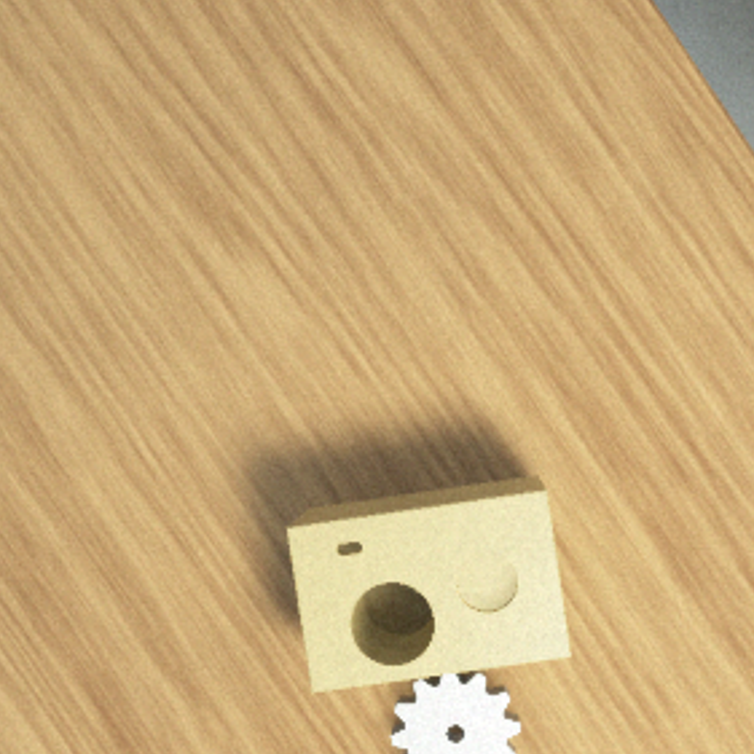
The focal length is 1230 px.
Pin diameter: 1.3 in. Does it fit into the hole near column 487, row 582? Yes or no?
no
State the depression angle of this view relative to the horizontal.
about 86°
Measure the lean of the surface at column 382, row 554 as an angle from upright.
about 90°
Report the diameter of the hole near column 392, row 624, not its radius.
about 1.2 in
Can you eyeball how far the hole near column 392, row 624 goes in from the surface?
about 2.2 in
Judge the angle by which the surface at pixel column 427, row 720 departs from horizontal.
about 0°
